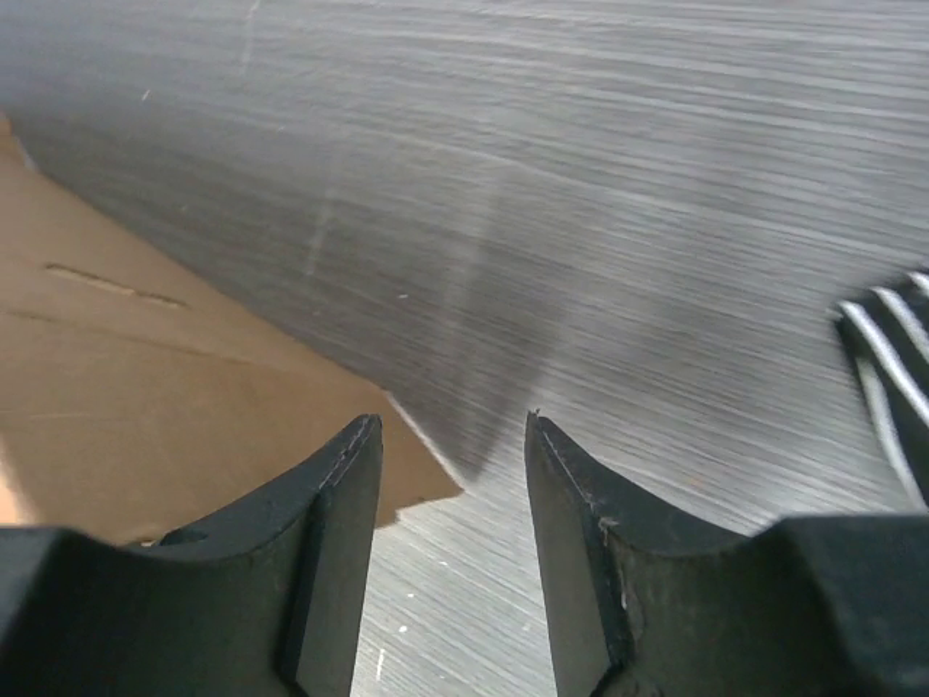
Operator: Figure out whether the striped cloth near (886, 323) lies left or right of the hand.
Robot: Going by the photo, right.
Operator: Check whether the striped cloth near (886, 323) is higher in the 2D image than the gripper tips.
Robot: Yes.
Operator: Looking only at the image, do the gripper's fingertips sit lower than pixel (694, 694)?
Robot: No.
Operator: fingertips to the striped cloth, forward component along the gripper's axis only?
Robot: About 31 millimetres, forward only.
